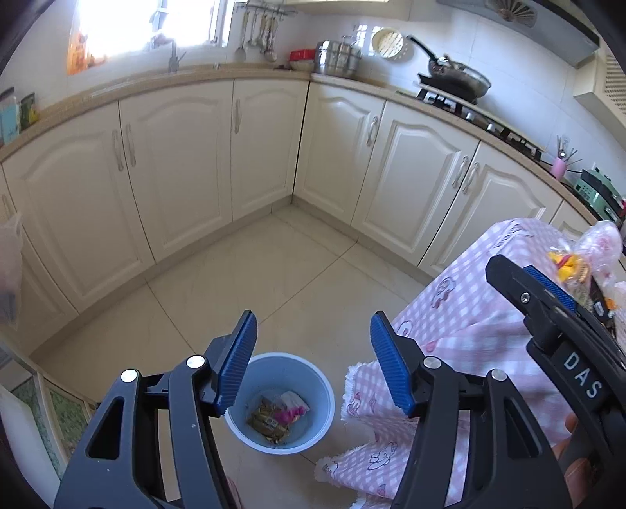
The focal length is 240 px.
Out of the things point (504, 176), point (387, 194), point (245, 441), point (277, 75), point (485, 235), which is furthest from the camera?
point (387, 194)

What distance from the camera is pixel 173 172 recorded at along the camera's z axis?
728mm

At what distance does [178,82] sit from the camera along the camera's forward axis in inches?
20.57

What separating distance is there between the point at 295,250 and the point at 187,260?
0.518 meters

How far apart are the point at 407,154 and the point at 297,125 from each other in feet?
1.852

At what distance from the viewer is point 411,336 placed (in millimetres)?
394

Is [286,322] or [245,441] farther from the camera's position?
[286,322]

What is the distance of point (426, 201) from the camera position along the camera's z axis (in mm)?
926

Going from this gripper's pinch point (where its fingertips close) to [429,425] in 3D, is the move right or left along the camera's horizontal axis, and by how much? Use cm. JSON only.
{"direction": "right", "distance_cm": 3.1}

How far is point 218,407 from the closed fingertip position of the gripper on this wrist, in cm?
7.8

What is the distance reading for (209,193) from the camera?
3.020 ft

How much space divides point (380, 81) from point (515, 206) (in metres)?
1.125

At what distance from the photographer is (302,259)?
3.750 ft

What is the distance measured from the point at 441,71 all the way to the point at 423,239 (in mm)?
795

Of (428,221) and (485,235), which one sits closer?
(485,235)

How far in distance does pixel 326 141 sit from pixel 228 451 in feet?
4.308

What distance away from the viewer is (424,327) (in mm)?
361

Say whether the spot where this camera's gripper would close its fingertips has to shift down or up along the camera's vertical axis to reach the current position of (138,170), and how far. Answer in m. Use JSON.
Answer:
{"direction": "up", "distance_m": 0.310}

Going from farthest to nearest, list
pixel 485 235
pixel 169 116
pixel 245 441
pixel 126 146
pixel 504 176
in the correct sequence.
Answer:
pixel 504 176 → pixel 169 116 → pixel 126 146 → pixel 245 441 → pixel 485 235

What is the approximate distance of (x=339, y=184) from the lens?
3.859 ft

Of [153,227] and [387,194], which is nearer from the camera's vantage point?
[153,227]

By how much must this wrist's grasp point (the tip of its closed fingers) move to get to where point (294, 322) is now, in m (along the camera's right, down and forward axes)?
(-0.070, 0.222, 0.761)

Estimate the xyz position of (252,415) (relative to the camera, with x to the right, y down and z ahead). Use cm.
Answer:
(-17.8, 47.3, 58.5)

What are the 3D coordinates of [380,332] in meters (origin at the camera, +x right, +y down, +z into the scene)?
(0.030, 0.035, 0.102)

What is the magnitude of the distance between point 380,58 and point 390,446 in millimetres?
1802

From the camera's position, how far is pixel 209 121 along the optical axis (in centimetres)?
71.9

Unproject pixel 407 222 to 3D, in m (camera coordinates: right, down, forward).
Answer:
(0.429, -0.148, 1.035)
